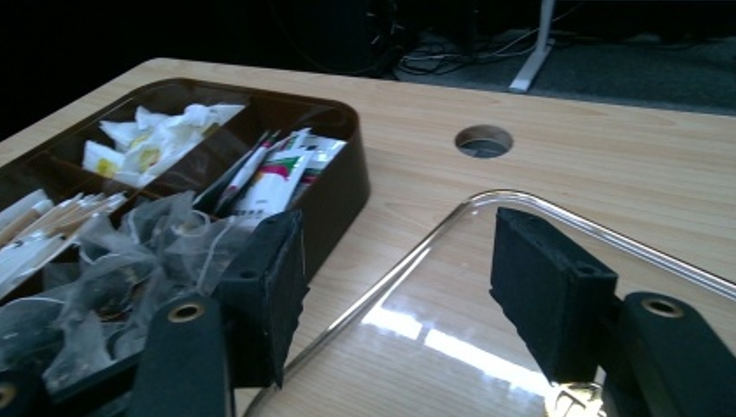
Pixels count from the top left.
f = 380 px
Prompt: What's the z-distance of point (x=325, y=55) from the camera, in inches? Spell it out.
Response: Sixty-three inches.

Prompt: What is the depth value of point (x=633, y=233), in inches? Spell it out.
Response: Ten inches.

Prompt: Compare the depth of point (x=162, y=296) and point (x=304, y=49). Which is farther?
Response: Point (x=304, y=49).

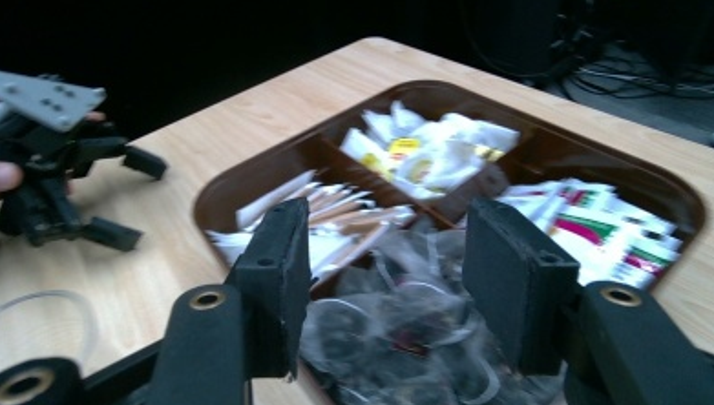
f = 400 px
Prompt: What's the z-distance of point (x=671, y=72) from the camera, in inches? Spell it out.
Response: Fifty-seven inches.

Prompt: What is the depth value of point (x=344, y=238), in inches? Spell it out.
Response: Ten inches.

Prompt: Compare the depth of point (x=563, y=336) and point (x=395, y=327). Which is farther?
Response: Point (x=395, y=327).

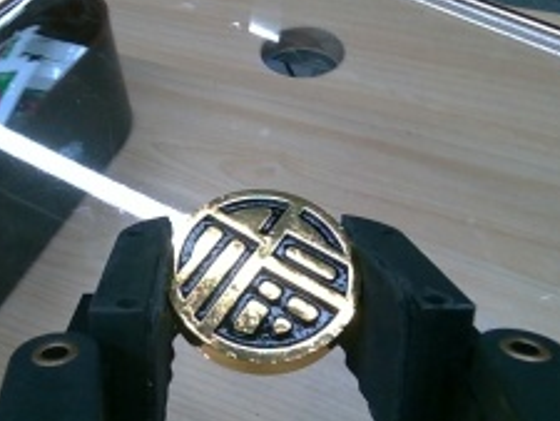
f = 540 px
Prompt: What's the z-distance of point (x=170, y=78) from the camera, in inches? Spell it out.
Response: Twelve inches.

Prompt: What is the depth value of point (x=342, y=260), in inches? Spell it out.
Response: Four inches.

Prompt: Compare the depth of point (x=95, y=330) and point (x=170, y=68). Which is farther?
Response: Point (x=170, y=68).

